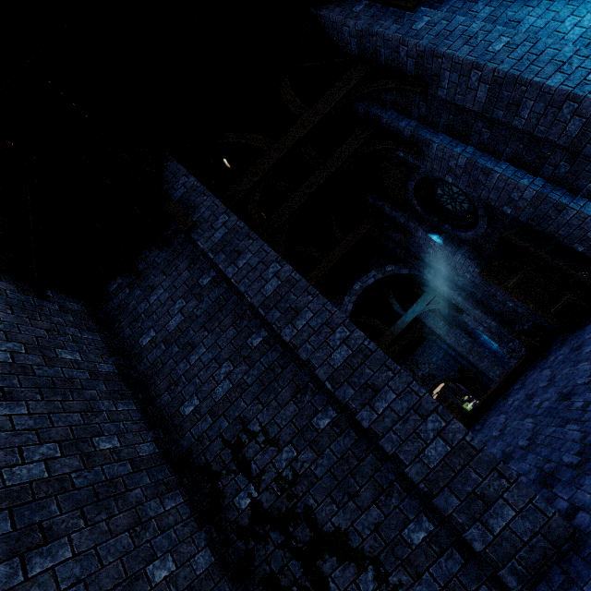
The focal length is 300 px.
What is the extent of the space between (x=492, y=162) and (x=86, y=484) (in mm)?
8439

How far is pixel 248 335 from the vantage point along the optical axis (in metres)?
4.73

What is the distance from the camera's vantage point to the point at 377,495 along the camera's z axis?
355cm

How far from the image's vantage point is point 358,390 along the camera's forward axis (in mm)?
3713

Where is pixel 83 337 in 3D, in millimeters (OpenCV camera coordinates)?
(-3589, 711, 5004)

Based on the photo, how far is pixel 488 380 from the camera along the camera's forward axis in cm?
1839

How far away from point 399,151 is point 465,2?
2877 mm

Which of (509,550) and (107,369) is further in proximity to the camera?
(107,369)

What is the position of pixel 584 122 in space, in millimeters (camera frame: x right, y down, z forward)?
(4160, -2488, 4246)

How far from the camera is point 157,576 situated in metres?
2.99

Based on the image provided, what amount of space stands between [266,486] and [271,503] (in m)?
0.21

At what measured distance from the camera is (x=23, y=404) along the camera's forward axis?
3.31 m

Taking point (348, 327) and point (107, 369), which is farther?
point (107, 369)

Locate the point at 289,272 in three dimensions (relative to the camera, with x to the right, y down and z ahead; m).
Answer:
(-0.09, -0.35, 4.54)

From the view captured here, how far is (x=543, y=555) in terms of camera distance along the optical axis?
2.78m

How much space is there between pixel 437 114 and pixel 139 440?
326 inches

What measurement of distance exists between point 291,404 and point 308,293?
161 cm

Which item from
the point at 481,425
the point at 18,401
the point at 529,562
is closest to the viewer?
the point at 529,562

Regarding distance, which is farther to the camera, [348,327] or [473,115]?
[473,115]

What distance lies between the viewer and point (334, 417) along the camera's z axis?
3965mm

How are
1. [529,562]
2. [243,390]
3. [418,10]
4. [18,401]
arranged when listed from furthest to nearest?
1. [418,10]
2. [243,390]
3. [18,401]
4. [529,562]

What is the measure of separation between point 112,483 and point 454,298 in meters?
12.6

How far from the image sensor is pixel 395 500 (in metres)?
3.48
